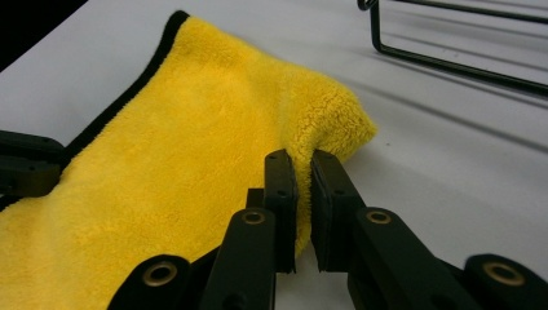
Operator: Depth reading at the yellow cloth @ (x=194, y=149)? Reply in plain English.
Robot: Depth: 15.6 centimeters.
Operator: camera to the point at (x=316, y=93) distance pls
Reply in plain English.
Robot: Estimated at 11.1 centimeters.
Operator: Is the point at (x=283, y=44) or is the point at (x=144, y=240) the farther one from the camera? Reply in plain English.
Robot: It would be the point at (x=283, y=44).
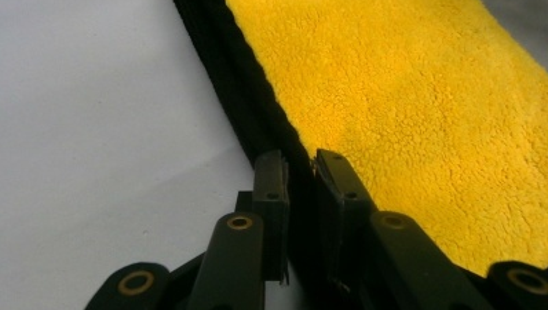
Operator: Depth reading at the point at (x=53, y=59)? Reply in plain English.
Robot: Depth: 12.6 centimeters.
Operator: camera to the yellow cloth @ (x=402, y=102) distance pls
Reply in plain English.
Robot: Estimated at 13.5 centimeters.
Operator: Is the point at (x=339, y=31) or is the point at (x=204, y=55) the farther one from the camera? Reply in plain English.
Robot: It would be the point at (x=339, y=31).
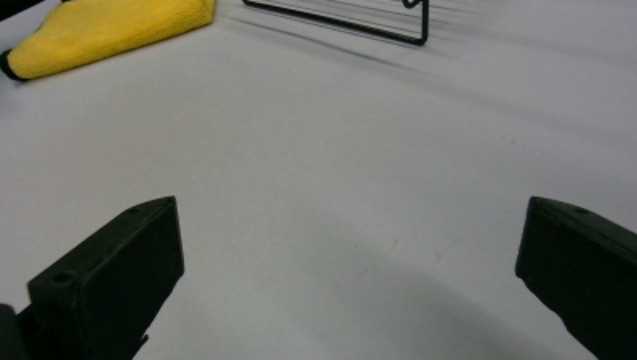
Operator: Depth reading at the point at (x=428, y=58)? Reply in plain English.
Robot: Depth: 22.9 centimeters.
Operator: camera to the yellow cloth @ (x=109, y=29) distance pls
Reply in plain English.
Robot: Estimated at 33.3 centimeters.
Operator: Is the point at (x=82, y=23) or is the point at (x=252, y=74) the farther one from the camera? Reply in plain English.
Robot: It would be the point at (x=82, y=23).
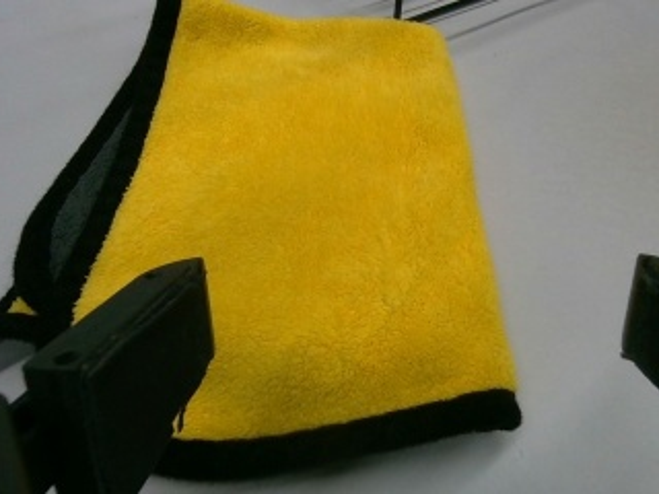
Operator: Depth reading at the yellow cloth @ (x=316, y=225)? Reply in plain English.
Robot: Depth: 17.9 centimeters.
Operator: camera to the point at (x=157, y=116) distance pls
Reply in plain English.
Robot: Estimated at 21.2 centimeters.
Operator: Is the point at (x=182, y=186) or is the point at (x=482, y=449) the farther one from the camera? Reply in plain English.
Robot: It would be the point at (x=182, y=186).
